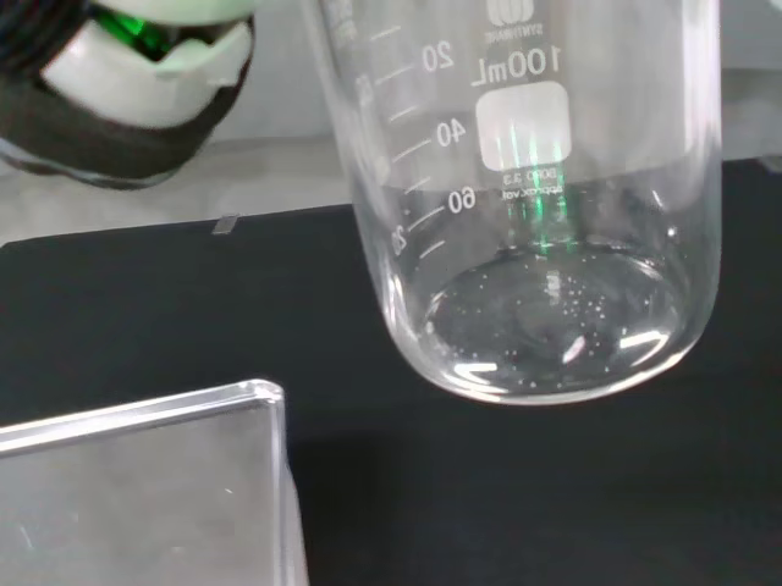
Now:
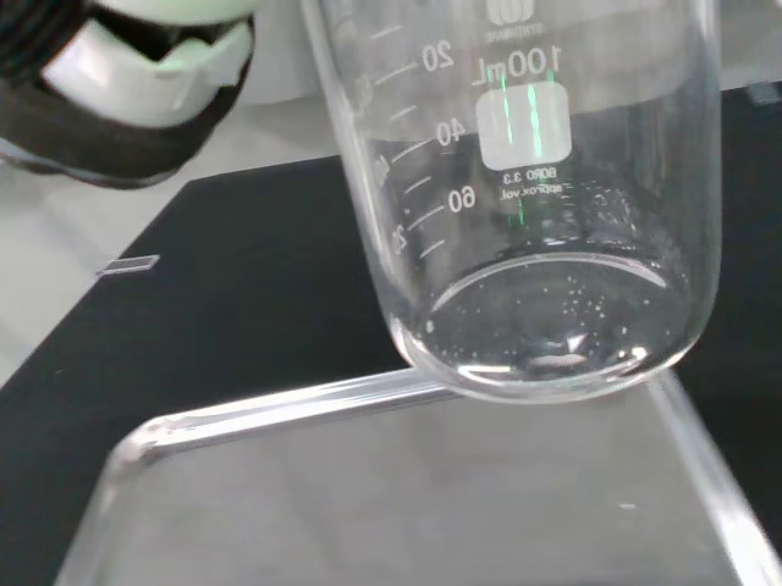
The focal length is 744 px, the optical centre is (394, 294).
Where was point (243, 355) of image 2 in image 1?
[20, 400]
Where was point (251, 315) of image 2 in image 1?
[33, 366]
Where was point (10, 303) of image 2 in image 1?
out of view
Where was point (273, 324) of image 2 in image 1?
[51, 373]
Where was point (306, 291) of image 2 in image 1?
[85, 345]
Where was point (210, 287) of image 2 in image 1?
[2, 341]
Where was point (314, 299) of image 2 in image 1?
[91, 353]
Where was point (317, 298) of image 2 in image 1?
[93, 351]
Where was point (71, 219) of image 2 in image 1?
out of view
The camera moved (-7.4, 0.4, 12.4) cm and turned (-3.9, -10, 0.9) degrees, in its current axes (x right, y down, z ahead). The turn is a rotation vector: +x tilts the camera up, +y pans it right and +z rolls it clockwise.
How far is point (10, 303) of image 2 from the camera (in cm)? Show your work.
Same point in image 1: out of view, so can't triangulate
Depth: about 103.4 cm
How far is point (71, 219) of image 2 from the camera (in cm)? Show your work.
Same point in image 1: out of view, so can't triangulate
Depth: about 98.8 cm
